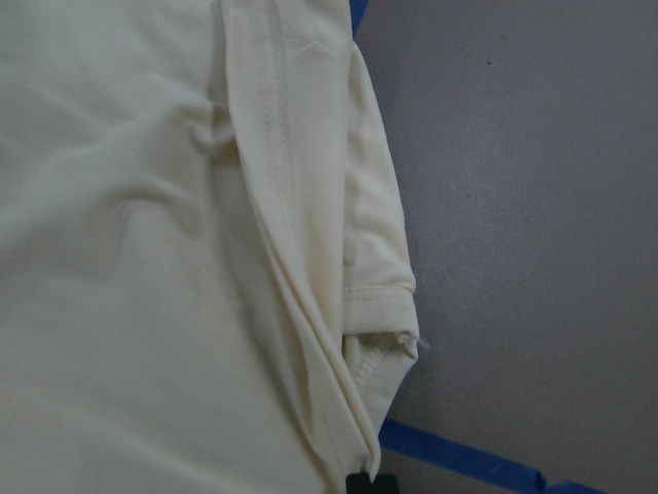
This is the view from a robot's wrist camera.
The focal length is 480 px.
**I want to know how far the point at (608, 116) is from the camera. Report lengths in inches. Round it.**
about 10 in

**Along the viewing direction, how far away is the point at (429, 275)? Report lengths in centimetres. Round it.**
about 20 cm

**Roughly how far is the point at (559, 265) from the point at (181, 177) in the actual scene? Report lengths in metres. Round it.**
about 0.17 m

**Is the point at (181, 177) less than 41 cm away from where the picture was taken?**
yes

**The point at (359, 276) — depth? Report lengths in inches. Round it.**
about 7 in

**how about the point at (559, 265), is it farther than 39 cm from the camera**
no

